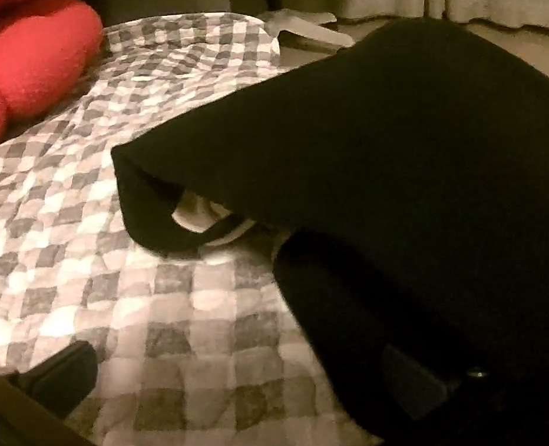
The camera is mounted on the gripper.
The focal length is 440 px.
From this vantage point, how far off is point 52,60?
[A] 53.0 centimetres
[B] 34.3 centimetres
B
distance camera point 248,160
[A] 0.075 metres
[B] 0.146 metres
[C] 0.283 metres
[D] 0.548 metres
B
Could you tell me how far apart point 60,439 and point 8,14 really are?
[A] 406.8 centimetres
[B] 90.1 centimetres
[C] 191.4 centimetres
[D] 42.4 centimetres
D
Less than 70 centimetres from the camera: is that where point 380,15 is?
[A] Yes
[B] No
B
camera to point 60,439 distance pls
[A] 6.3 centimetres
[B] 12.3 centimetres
A
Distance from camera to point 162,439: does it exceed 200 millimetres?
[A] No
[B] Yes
A
